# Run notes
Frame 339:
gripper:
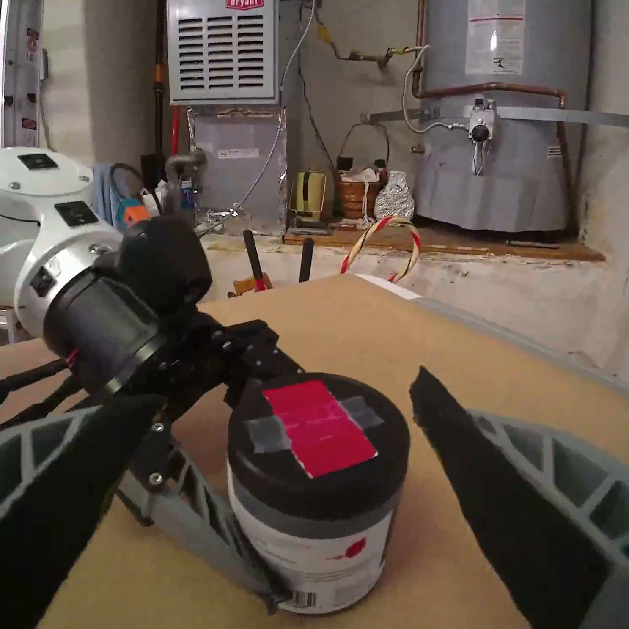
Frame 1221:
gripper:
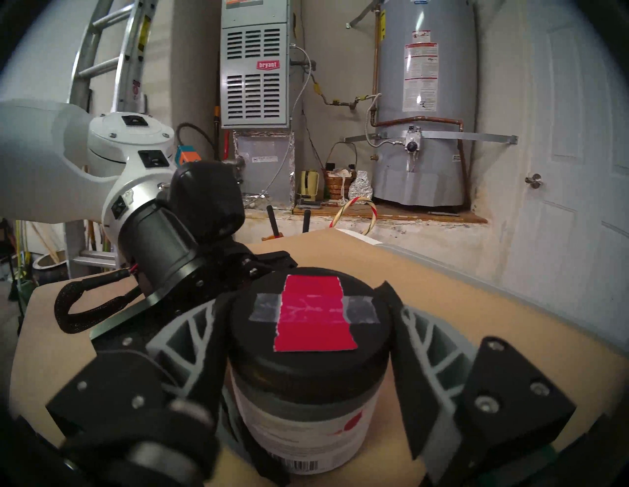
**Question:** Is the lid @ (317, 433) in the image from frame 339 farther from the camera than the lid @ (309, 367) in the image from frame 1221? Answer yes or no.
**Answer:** Yes.

